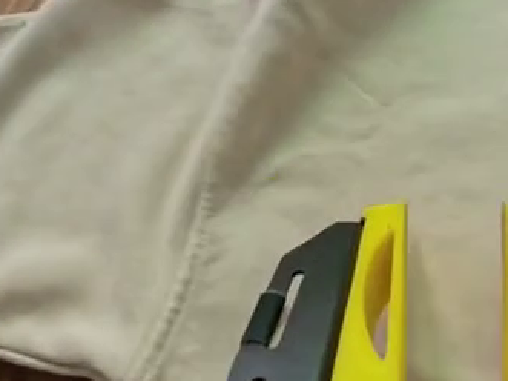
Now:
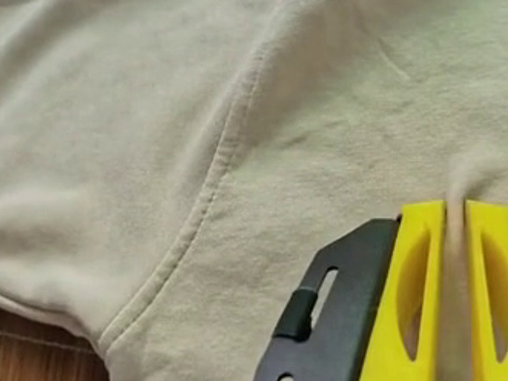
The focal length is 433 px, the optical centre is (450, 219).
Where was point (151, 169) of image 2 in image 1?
[143, 219]
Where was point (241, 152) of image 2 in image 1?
[223, 197]
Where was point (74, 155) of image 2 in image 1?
[66, 209]
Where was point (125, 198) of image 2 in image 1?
[122, 249]
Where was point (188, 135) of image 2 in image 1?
[173, 183]
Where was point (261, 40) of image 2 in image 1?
[232, 81]
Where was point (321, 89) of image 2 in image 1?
[294, 127]
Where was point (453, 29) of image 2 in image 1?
[415, 54]
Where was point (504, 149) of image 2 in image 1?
[468, 173]
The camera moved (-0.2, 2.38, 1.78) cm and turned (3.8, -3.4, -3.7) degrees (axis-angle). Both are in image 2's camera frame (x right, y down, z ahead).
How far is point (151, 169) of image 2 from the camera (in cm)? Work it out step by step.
Same point in image 1: (143, 219)
Lens distortion: too large to triangulate
Estimated depth ≈ 15.8 cm
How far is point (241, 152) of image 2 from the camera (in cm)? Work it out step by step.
Same point in image 1: (223, 197)
Lens distortion: too large to triangulate
Estimated depth ≈ 16.8 cm
